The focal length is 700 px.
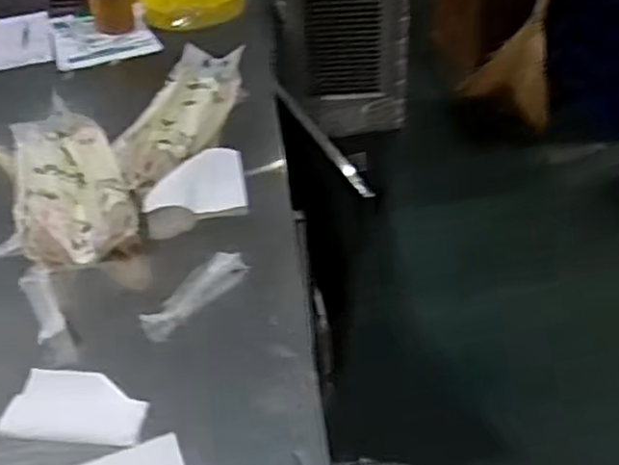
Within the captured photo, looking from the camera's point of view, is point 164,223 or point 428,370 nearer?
point 164,223

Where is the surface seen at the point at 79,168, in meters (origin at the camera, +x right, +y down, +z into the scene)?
(-0.371, -0.103, 1.116)

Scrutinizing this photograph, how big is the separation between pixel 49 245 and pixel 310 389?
0.443m

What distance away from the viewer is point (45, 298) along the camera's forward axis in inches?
34.73

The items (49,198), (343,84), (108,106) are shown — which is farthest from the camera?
(343,84)

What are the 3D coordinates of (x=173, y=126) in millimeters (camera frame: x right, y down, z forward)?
(-227, -177, 1163)

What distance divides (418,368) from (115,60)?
3.558 ft

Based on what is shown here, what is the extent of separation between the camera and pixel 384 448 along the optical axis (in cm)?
170.6

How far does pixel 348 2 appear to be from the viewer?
185.3 centimetres

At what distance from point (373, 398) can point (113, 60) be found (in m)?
1.005

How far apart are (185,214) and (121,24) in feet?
2.244

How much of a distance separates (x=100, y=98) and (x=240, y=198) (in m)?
0.573

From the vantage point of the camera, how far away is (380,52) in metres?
1.932

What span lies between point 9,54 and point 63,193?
0.574 metres

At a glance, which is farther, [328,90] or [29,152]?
[328,90]

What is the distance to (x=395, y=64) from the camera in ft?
6.424

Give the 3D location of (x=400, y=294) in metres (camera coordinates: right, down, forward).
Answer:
(0.263, 0.177, 2.015)

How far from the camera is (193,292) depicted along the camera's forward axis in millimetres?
923

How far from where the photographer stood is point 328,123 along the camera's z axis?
2039 millimetres

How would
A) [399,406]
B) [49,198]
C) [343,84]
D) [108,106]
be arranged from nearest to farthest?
[49,198] < [108,106] < [399,406] < [343,84]

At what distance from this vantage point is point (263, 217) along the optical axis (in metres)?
1.062

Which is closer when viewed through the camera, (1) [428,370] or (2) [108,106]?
(2) [108,106]

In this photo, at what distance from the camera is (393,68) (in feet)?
6.485
